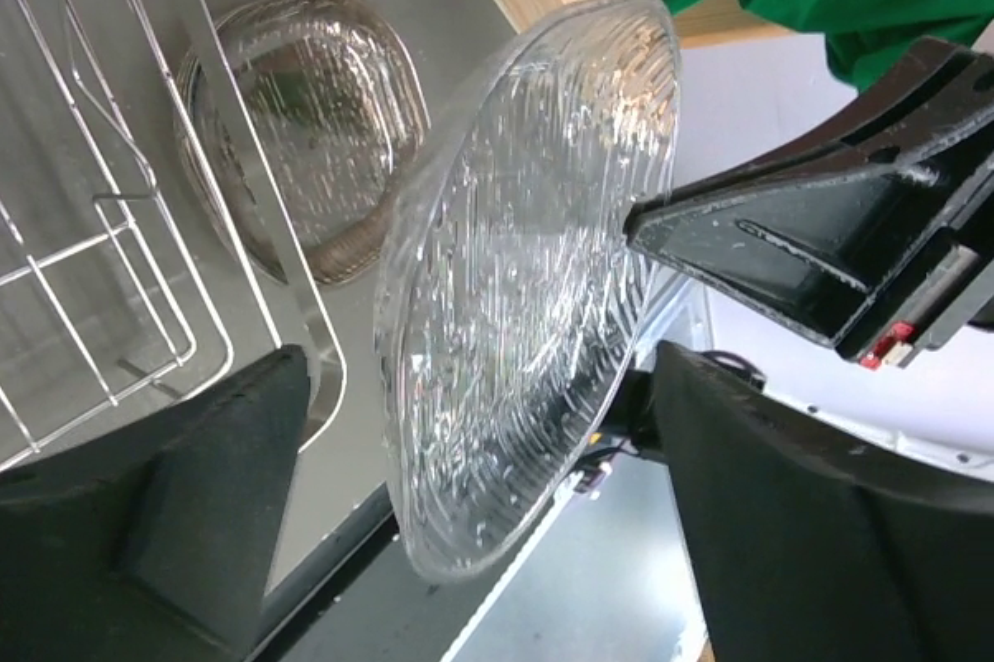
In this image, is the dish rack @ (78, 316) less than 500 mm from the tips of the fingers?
Yes

